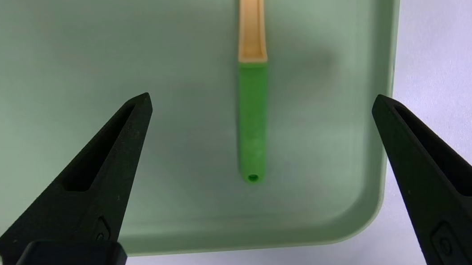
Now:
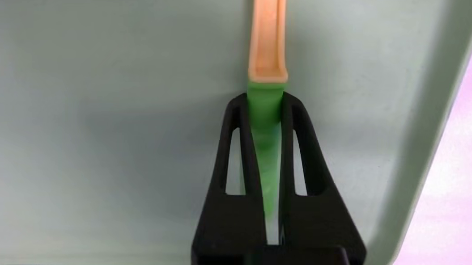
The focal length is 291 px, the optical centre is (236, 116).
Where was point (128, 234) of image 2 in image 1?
[156, 201]
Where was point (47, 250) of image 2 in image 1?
hidden
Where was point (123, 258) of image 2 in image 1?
[154, 222]
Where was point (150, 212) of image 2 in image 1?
[171, 180]
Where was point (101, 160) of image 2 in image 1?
hidden
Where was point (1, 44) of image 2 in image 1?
[52, 59]
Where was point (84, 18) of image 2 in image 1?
[105, 32]
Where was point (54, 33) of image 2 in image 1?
[86, 46]
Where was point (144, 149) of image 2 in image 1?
[159, 127]
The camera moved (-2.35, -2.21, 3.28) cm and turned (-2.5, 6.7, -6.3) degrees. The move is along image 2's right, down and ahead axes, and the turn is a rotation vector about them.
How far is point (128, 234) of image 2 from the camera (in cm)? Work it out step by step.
Same point in image 1: (156, 201)
Lens distortion: small
Corrected for the turn = (156, 201) rotated by (2.5, -6.7, 6.3) degrees = (111, 179)
Parallax in y = 179 - 234 = -55 px
Pixels from centre = 179 - 116 = 63 px
Depth = (focal length * move down - pixels from centre * move ahead) / parallax = (291 * (-2.21) - 63 * 3.28) / (-55) = (-643.11 - 206.64) / (-55) = -849.75 / (-55) = 15.4 cm
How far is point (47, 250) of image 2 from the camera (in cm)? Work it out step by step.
Same point in image 1: hidden, so can't triangulate
Depth by eye ≈ 15.7 cm
